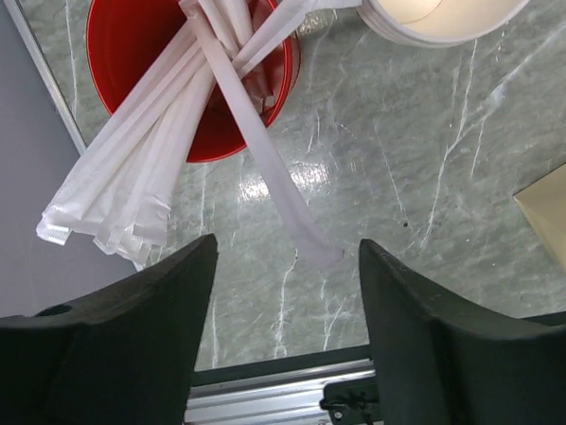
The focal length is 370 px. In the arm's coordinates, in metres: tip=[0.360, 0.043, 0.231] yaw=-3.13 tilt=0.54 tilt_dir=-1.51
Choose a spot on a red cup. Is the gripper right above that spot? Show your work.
Red cup: at (135, 15)
Where the gripper would land: (304, 140)
Offset right in the image ≈ -0.095 m
Offset up in the image ≈ 0.095 m
Image right, in the arm's axes = (cos(yaw), sin(yaw)) = (cos(-3.13), sin(-3.13)) = (-1.000, -0.012)
Image up, in the arm's axes = (-sin(yaw), cos(yaw)) = (0.012, -1.000)
Move = offset right × image right + offset up × image up = -0.095 × (-1.000, -0.012) + 0.095 × (0.012, -1.000) = (0.096, -0.094) m
New position = tip + move = (0.360, 0.043) + (0.096, -0.094) = (0.456, -0.051) m
Distance to move = √(0.096² + (-0.094)²) = 0.134 m
Lined up (within 0.02 m)? 0.134 ≥ 0.02, so no
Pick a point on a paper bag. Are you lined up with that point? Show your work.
Paper bag: at (562, 206)
Where the gripper would land: (304, 140)
Offset right in the image ≈ 0.226 m
Offset up in the image ≈ -0.043 m
Image right, in the arm's axes = (cos(yaw), sin(yaw)) = (cos(-3.13), sin(-3.13)) = (-1.000, -0.012)
Image up, in the arm's axes = (-sin(yaw), cos(yaw)) = (0.012, -1.000)
Move = offset right × image right + offset up × image up = 0.226 × (-1.000, -0.012) + (-0.043) × (0.012, -1.000) = (-0.227, 0.040) m
New position = tip + move = (0.360, 0.043) + (-0.227, 0.040) = (0.133, 0.083) m
Distance to move = √((-0.227)² + 0.040²) = 0.230 m
Lined up (within 0.02 m)? 0.230 ≥ 0.02, so no
